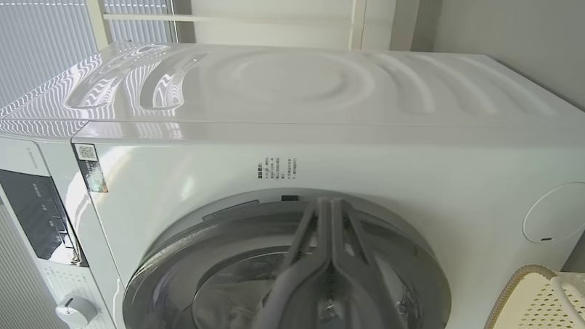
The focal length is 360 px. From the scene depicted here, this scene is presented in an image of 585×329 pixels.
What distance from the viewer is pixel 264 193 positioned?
433 mm

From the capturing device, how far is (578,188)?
419 mm

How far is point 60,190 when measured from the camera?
42.6 centimetres

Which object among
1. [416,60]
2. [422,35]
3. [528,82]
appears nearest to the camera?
[528,82]

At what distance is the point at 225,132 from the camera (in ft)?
1.35

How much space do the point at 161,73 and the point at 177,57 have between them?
0.256 feet

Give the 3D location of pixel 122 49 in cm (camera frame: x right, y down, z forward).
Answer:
(-30.7, -20.9, 65.7)

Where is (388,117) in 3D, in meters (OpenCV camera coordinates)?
(0.124, -0.061, 0.445)

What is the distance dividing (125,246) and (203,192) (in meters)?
0.13

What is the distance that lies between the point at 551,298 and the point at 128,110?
0.62 m

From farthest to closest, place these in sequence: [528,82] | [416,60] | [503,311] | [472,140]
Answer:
[416,60]
[528,82]
[503,311]
[472,140]

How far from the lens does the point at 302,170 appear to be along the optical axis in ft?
1.34

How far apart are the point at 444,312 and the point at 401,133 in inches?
10.43

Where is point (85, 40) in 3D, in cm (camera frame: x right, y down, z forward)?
(-66.3, -40.0, 116.3)

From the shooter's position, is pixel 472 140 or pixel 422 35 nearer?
pixel 472 140

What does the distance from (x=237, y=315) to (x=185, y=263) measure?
15.8 cm

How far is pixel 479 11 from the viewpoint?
76.9 centimetres

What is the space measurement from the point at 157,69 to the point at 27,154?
0.23 meters

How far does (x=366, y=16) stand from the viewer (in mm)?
1101

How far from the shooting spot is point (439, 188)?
0.42m

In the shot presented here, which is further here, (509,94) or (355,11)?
(355,11)

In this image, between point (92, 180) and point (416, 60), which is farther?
point (416, 60)

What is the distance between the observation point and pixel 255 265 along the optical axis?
0.48 metres
